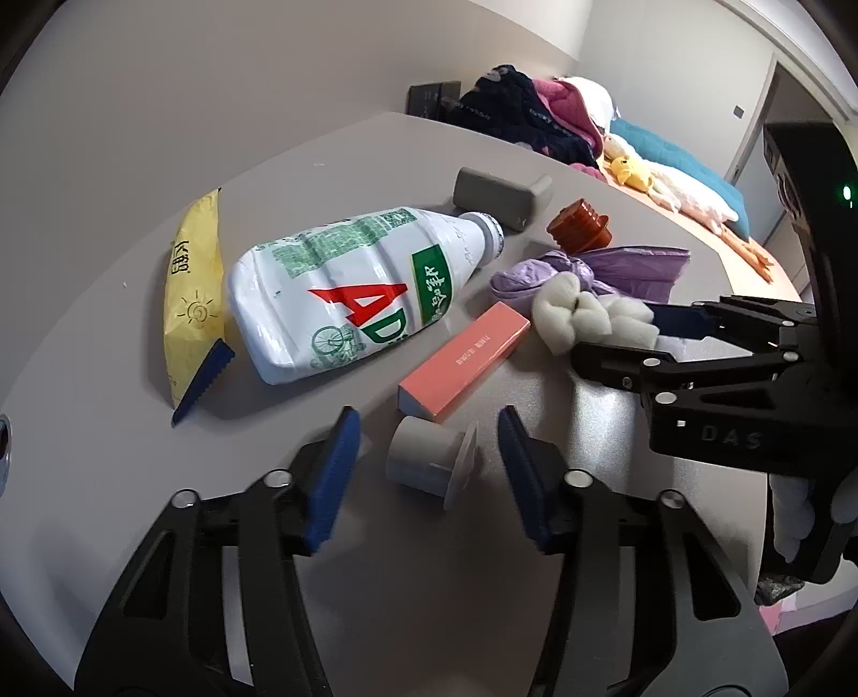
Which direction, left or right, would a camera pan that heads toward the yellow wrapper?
Left.

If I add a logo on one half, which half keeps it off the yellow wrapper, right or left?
Right.

